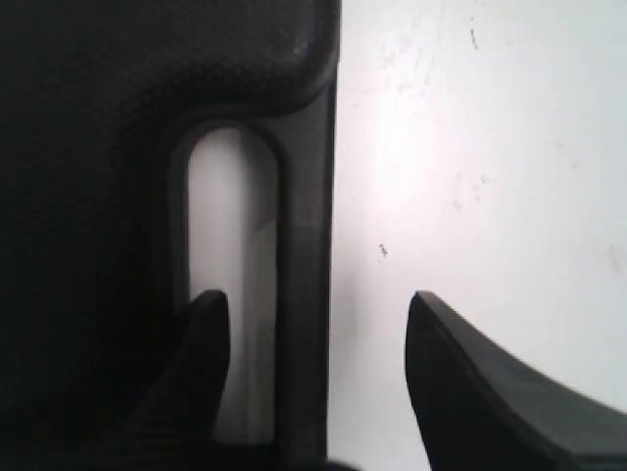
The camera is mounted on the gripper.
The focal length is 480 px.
Input: Between pixel (395,139) and pixel (139,399), which is further from where the shot was taken? Answer in a sentence.
Output: The more distant is pixel (395,139).
Input: Give the depth of pixel (623,173) relative to the camera. (Unit: cm) Answer in a sentence.
Output: The depth is 16.3 centimeters.
Input: Distance of pixel (30,295) from the lens? (Unit: cm) Answer in a sentence.
Output: It's roughly 9.8 centimeters from the lens.
